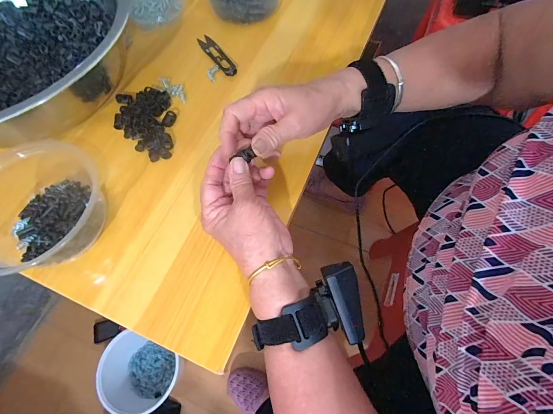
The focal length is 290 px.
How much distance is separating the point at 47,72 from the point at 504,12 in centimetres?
57.0

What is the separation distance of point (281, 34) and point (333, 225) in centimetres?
53.4

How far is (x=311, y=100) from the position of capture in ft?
0.859

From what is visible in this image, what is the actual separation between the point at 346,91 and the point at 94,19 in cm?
38.6

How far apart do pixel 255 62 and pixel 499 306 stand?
40.4cm

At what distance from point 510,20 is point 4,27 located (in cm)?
64.3

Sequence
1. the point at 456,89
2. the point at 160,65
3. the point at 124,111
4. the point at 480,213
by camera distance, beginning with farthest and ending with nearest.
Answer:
the point at 160,65 → the point at 124,111 → the point at 456,89 → the point at 480,213

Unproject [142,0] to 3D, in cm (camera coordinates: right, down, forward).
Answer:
(-21.4, -33.1, 46.4)

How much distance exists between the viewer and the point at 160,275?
0.939 feet

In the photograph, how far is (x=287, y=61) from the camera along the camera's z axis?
43.0 cm

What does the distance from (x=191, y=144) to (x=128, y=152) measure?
0.078 m

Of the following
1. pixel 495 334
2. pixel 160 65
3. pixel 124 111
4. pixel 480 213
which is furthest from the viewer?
pixel 160 65

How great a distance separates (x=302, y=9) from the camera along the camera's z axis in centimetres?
46.2

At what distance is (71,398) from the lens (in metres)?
0.717

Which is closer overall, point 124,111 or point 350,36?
point 124,111

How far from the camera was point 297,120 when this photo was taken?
260 millimetres

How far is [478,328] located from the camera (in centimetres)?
19.4

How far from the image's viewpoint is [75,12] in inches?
16.64

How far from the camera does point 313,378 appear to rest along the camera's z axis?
0.226 m

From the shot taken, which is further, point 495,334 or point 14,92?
point 14,92

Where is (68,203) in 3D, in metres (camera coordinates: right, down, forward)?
(-0.225, -0.004, 0.314)

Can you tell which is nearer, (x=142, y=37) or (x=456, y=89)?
(x=456, y=89)

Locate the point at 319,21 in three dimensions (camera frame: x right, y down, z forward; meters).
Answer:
(0.066, -0.289, 0.450)
